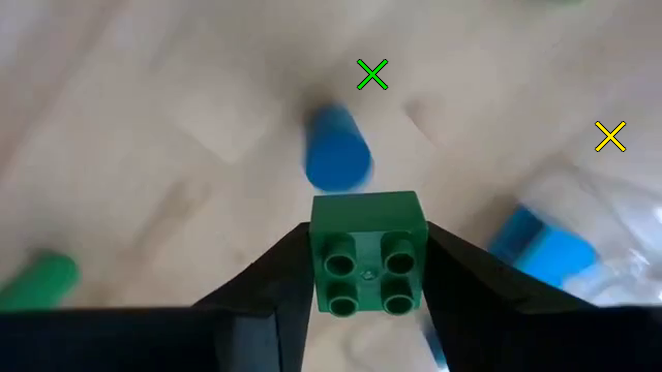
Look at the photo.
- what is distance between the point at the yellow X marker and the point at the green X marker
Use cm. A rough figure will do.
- 17 cm
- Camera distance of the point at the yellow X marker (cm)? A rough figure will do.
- 22 cm
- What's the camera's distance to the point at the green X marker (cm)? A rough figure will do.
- 19 cm
